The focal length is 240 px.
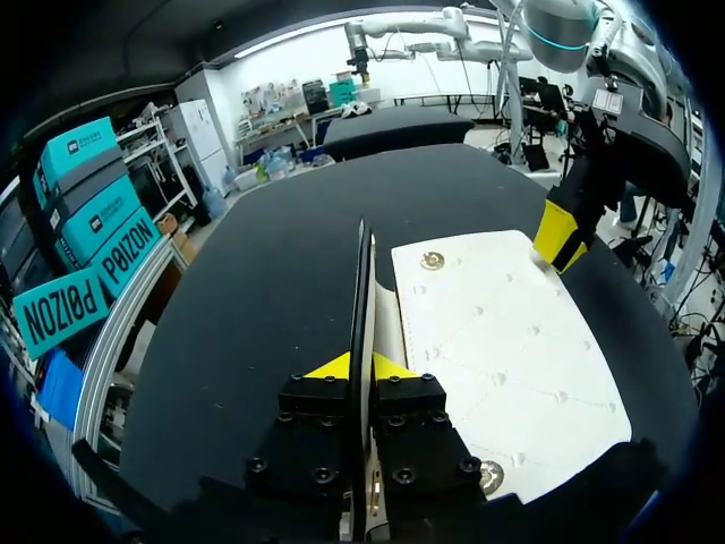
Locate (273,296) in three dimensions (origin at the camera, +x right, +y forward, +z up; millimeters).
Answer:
(-110, 283, -33)

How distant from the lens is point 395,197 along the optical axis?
0.404 m

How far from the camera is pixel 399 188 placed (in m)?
0.429

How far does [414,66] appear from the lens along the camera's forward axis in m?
3.172

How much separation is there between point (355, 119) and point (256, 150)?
3278 mm

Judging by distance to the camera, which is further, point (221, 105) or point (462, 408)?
point (221, 105)

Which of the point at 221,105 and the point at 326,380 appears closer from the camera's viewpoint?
the point at 326,380

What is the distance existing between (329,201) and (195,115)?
13.701ft

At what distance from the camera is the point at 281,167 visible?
331.7 cm

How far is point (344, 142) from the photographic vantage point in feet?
3.069

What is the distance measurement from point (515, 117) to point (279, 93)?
4042 mm

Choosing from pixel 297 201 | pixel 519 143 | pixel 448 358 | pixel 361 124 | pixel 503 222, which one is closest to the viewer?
pixel 448 358

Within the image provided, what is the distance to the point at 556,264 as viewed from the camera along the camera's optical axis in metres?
0.148

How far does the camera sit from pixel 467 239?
0.277 metres

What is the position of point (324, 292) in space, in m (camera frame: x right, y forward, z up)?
(-0.043, 0.269, -0.026)

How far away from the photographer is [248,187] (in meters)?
3.544

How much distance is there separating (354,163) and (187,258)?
808 millimetres

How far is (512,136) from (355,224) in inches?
75.06

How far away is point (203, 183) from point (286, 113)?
203.0 centimetres

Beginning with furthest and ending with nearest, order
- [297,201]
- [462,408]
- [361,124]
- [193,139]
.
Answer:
[193,139]
[361,124]
[297,201]
[462,408]

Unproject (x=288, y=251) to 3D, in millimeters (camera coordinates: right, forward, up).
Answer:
(-112, 353, 29)

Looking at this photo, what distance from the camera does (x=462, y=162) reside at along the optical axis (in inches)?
18.88

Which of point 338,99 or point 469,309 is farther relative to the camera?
point 338,99
